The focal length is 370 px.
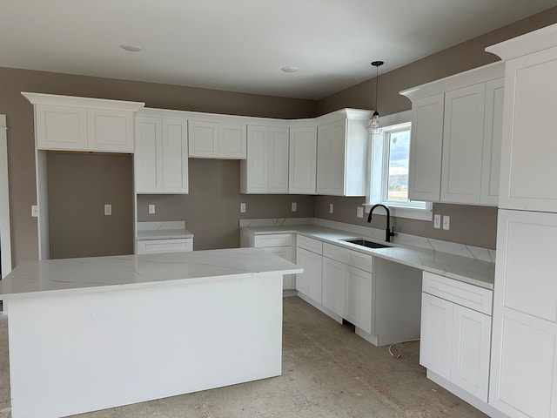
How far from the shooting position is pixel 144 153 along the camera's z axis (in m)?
4.20

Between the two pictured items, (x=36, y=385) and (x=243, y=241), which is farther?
(x=243, y=241)

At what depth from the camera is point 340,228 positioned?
4785mm

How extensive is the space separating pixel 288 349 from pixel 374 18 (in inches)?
109

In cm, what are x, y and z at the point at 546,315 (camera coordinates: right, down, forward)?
(141, 56, 196)

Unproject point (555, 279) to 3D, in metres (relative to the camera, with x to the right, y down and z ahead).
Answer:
(1.44, 0.36, 1.93)

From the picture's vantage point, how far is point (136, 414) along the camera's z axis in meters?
2.36

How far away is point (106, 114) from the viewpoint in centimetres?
381

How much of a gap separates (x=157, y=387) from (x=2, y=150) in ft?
10.5

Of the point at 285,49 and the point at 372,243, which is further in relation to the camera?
the point at 372,243

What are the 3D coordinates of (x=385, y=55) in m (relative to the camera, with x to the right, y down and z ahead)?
(1.00, -1.43, 3.46)

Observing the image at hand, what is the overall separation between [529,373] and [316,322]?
2.16 metres

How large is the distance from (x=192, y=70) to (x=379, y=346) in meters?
3.37

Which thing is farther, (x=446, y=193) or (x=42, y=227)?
(x=42, y=227)

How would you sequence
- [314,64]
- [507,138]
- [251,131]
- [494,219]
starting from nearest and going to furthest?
[507,138]
[494,219]
[314,64]
[251,131]

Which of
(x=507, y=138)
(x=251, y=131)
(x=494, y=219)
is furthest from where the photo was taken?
(x=251, y=131)

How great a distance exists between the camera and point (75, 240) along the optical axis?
14.3 ft

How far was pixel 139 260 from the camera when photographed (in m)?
2.82

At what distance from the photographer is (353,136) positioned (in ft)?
13.7

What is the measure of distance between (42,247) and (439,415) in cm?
384

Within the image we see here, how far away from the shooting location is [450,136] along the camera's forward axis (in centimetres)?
285

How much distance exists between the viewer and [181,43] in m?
3.28

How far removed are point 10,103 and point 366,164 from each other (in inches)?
156
